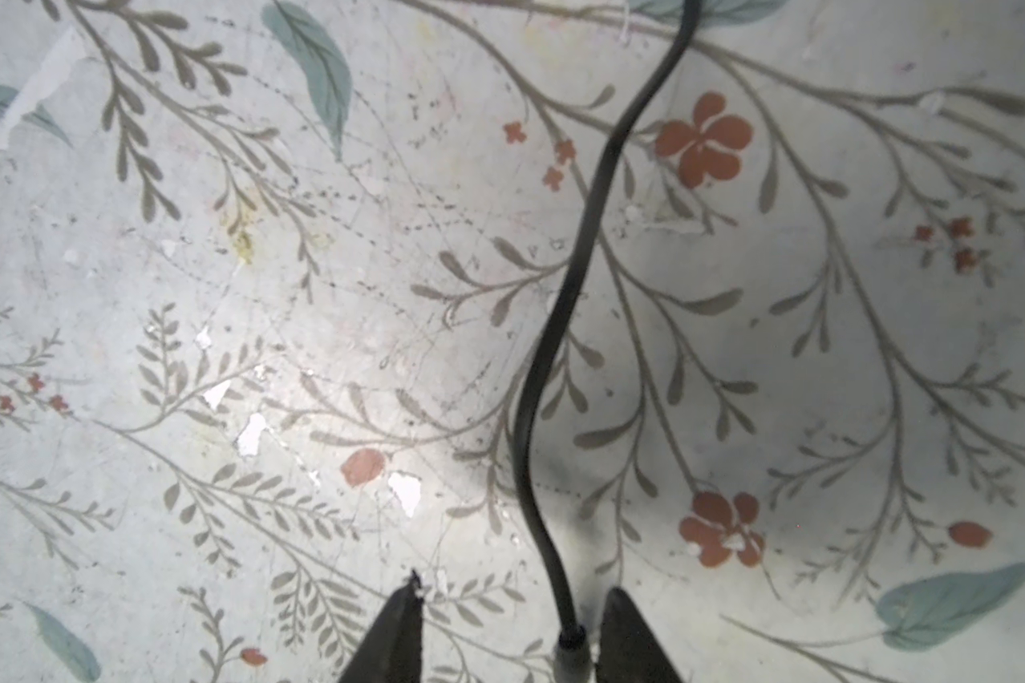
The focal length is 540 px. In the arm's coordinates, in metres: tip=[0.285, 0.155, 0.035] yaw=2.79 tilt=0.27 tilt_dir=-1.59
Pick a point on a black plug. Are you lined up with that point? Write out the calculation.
Black plug: at (573, 651)
Going straight down, the gripper lands at: (515, 524)
Offset right in the image ≈ 0.013 m
Offset up in the image ≈ -0.027 m
Image right, in the arm's axes = (cos(yaw), sin(yaw)) = (cos(2.79), sin(2.79)) = (-0.939, 0.344)
Image up, in the arm's axes = (-sin(yaw), cos(yaw)) = (-0.344, -0.939)
Move = offset right × image right + offset up × image up = 0.013 × (-0.939, 0.344) + (-0.027) × (-0.344, -0.939) = (-0.003, 0.030) m
Target = tip + move = (0.285, 0.155) + (-0.003, 0.030) = (0.282, 0.185) m
Length of the move = √((-0.003)² + 0.030²) = 0.030 m
Lined up (within 0.02 m)? 0.030 ≥ 0.02, so no
